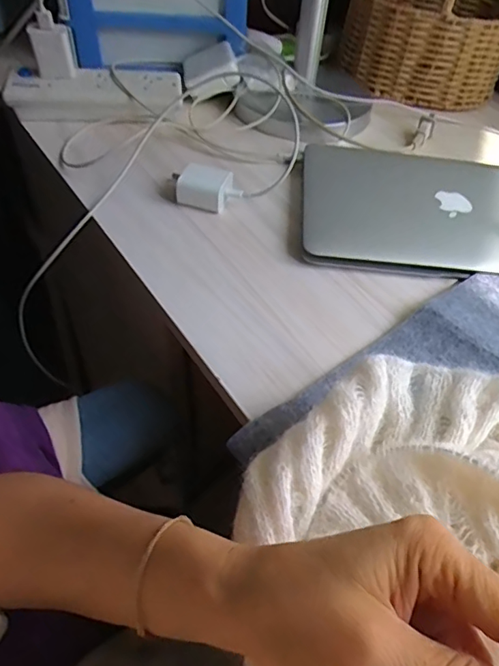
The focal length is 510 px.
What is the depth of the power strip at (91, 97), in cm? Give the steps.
Opposite edges: (3, 94), (180, 94)
True size ~ 20.0 cm
Size in pixels = 180 - 3 = 177 px
Depth = focal length * true size / size in pixels = 510 * 20.0 / 177 = 57.6 cm
